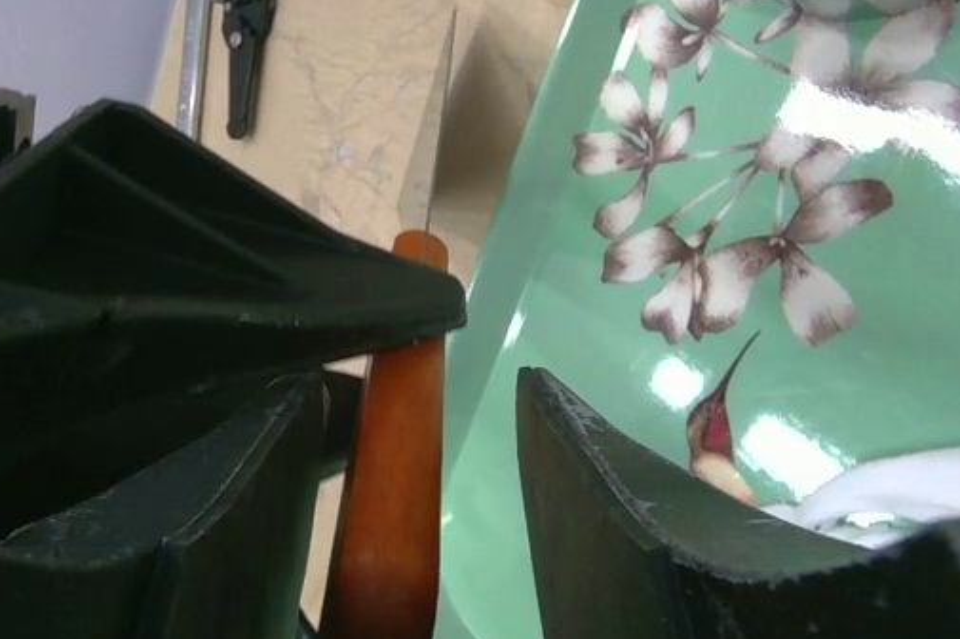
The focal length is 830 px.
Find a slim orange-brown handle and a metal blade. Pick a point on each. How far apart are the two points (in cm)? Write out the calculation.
Slim orange-brown handle: at (379, 603), depth: about 10.6 cm
Metal blade: at (430, 137), depth: about 31.7 cm
Offset in the image plane: about 8.8 cm
Depth offset = 31.7 - 10.6 = 21.1 cm
Total distance = sqrt(offset in the image plane^2 + depth offset^2) = sqrt(8.8^2 + 21.1^2) = 22.9 cm
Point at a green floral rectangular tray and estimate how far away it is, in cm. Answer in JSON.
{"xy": [862, 204], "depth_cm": 20.4}
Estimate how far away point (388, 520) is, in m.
0.114
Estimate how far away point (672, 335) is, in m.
0.241
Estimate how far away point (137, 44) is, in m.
0.553
